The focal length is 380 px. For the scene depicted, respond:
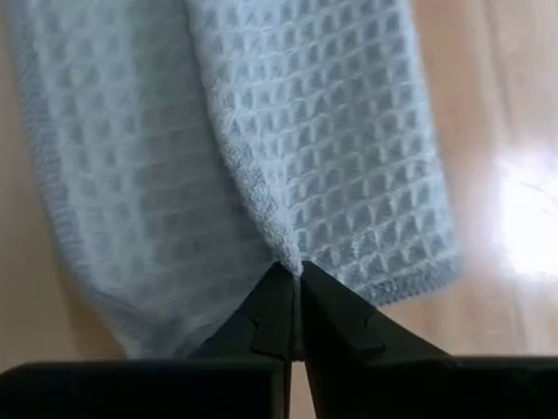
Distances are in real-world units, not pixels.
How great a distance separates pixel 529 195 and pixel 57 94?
178 millimetres

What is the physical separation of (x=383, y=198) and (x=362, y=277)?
0.087ft

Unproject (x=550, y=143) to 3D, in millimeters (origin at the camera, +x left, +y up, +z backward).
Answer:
(-119, 29, -173)

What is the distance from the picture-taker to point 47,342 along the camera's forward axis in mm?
97

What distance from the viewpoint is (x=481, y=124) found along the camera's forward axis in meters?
0.158

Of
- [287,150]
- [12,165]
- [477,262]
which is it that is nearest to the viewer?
[12,165]

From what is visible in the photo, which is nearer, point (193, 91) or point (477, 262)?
point (193, 91)

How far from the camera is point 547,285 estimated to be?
0.541 ft

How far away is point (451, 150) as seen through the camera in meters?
0.151

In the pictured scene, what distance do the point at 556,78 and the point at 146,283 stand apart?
0.640ft

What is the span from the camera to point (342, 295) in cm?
8.2

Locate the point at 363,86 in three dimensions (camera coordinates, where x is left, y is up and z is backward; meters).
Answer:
(-0.028, 0.041, -0.131)

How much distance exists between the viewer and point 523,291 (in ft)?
0.522

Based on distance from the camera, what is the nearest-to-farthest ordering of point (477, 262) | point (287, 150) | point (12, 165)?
point (12, 165) → point (287, 150) → point (477, 262)

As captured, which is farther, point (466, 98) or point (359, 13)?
point (466, 98)

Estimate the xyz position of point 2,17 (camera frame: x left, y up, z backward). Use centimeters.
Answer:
(7.2, 5.0, -9.8)

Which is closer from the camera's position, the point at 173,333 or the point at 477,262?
the point at 173,333

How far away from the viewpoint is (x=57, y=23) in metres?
0.104

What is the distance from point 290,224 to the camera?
118 millimetres

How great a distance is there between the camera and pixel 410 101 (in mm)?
131

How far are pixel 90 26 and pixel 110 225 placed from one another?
2.23 inches

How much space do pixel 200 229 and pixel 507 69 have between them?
0.147m

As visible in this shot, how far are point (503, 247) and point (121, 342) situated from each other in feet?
0.475
